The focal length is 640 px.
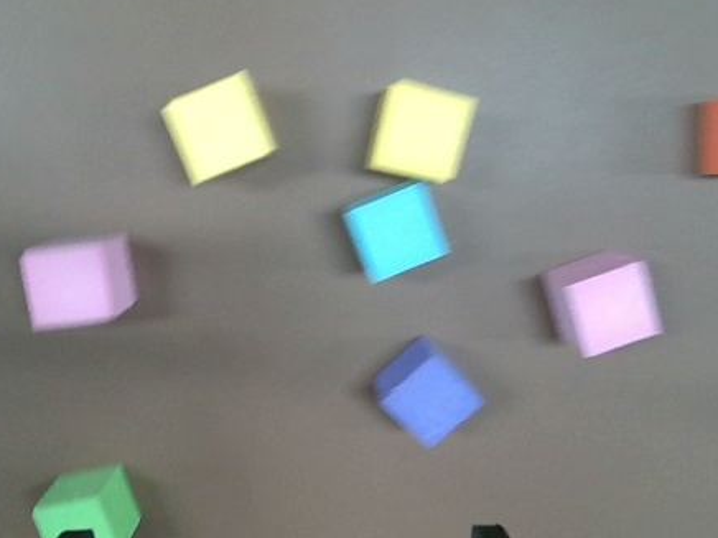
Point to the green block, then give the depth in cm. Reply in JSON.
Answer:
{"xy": [88, 509], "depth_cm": 50.9}

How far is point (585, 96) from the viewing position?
537 millimetres

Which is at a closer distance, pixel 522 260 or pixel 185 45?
pixel 185 45

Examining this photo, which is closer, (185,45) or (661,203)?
(185,45)

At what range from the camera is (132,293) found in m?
0.530

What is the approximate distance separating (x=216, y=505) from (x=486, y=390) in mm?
272

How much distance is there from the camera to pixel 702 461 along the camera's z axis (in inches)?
23.34

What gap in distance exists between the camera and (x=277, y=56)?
52.1 centimetres

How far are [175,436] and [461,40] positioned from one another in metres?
0.421

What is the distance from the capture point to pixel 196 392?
1.840ft

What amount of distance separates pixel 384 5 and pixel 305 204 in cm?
17.0

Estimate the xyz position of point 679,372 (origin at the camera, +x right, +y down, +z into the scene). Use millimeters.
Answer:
(287, 94, 578)

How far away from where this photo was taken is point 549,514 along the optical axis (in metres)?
0.595

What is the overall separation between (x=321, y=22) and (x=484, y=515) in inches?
18.13

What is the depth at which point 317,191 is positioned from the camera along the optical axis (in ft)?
1.770

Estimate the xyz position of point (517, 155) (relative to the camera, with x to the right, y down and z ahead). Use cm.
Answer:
(13.1, -9.4, 54.2)

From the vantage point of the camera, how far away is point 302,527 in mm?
586

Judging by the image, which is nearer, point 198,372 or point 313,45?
point 313,45
